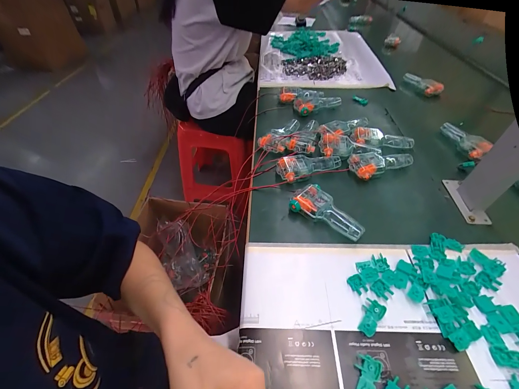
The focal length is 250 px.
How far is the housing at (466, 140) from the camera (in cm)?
55.8
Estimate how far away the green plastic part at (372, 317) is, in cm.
30.7
